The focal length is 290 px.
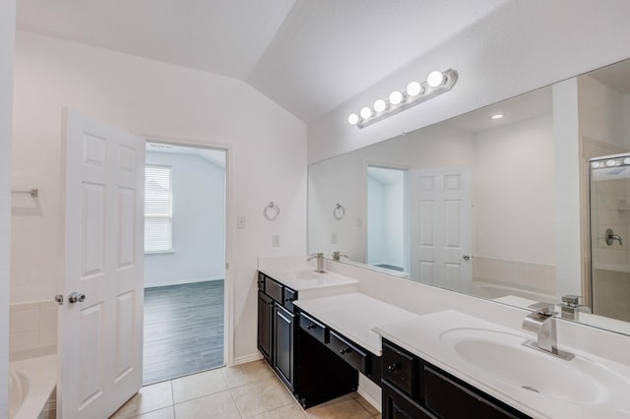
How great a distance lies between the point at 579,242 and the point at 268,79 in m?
2.44

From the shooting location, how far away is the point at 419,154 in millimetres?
1840

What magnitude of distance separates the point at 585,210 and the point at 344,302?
1369mm

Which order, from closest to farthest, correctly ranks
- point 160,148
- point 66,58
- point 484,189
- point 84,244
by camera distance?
point 484,189, point 84,244, point 66,58, point 160,148

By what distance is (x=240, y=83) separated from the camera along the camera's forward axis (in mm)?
2764

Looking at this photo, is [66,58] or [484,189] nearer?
[484,189]

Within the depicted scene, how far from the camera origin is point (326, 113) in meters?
2.73

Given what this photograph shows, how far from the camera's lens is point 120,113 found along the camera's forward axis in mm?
2293

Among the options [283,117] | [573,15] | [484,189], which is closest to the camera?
[573,15]

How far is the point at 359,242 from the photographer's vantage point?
95.6 inches

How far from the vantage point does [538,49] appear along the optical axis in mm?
1227

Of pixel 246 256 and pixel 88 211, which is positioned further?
pixel 246 256

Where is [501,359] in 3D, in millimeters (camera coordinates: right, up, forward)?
(757, -609, 1173)

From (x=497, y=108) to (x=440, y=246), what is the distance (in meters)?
0.79

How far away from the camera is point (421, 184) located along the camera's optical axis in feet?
6.11

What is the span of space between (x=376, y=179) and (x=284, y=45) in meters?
1.20

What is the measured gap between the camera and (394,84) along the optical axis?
6.41 ft

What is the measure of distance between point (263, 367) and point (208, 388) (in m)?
0.51

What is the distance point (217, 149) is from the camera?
270cm

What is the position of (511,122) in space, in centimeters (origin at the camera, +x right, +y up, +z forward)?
(93, 41, 137)

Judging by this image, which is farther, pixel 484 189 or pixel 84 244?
pixel 84 244

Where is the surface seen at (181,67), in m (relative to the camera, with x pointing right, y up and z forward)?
(-1.16, 1.24, 2.51)

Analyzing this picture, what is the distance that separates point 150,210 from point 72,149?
402cm
